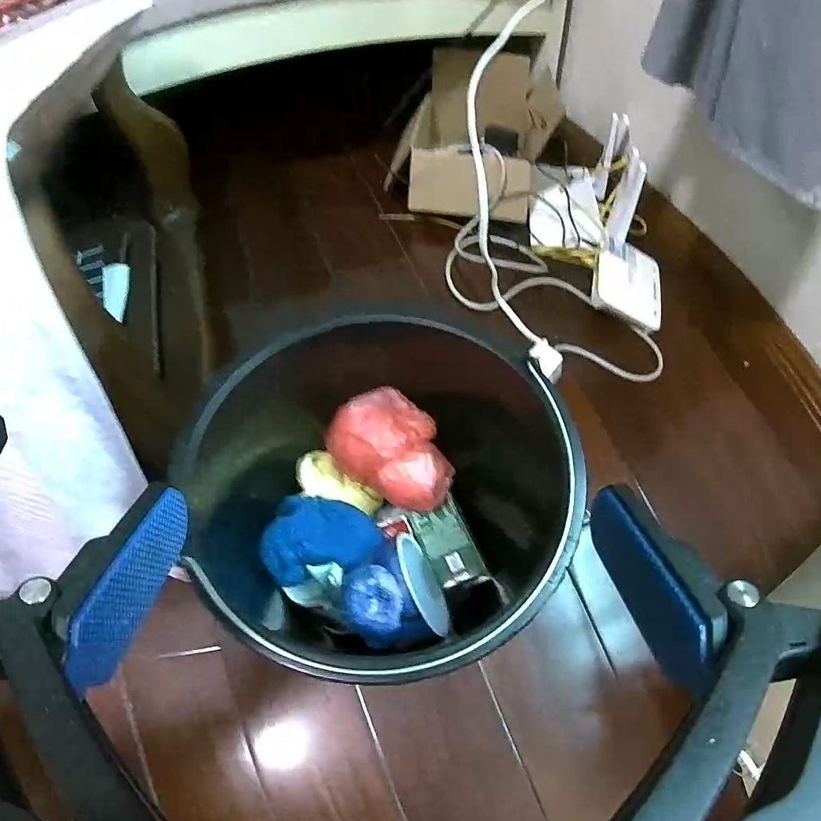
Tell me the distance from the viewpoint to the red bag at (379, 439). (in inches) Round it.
14 in from the camera.
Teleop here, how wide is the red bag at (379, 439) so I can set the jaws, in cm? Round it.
The red bag at (379, 439): about 7 cm.
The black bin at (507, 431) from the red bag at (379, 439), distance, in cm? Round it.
I get 9 cm.
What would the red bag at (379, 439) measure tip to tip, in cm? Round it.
Roughly 10 cm.
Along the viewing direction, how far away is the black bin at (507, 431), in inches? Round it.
It's about 13 in away.
